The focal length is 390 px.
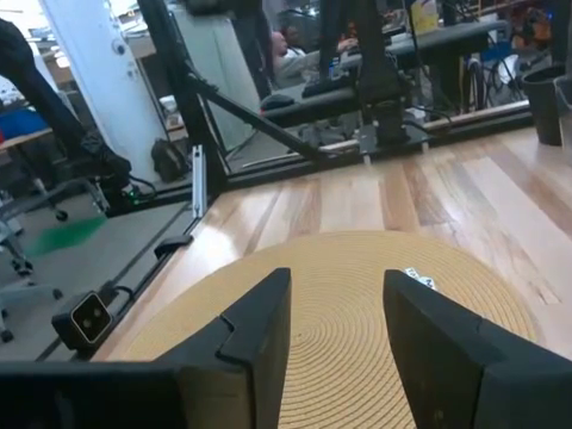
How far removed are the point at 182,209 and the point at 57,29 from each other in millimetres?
3315

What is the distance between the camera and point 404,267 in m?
0.396

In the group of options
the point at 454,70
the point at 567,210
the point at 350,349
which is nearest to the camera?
the point at 350,349

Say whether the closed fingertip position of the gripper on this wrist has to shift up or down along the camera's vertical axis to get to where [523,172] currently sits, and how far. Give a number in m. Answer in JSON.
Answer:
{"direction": "up", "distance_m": 0.077}

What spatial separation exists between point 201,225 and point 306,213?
0.195 m

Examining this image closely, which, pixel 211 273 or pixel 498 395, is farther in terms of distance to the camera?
pixel 211 273

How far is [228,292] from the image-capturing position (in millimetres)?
451

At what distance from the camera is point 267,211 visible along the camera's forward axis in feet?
2.127

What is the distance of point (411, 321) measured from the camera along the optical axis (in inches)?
3.30

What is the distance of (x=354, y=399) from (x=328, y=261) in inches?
7.60

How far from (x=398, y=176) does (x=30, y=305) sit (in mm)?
2753

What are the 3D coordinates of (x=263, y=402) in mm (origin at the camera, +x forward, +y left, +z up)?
(69, 4, -34)

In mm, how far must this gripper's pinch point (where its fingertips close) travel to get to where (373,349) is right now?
226

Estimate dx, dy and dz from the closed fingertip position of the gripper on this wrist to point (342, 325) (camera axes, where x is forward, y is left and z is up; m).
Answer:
(0.236, -0.036, -0.080)

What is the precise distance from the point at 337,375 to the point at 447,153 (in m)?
0.497

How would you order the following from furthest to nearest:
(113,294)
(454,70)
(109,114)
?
(109,114) → (454,70) → (113,294)

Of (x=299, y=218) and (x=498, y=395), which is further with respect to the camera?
(x=299, y=218)

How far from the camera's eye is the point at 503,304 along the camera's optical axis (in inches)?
12.28

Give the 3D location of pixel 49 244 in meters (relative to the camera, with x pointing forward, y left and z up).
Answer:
(3.488, 2.080, -0.269)

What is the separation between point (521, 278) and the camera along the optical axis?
335 mm

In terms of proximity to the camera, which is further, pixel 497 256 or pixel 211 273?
pixel 211 273

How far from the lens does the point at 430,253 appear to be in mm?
405

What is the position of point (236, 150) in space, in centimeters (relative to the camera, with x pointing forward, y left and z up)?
(81.6, 10.2, 13.2)

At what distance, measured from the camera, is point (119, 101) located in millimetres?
3648

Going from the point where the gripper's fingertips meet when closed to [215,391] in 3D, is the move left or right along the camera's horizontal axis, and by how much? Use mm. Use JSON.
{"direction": "left", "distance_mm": 23}

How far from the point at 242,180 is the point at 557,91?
0.546 metres

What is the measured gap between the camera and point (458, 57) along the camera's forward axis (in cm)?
110.6
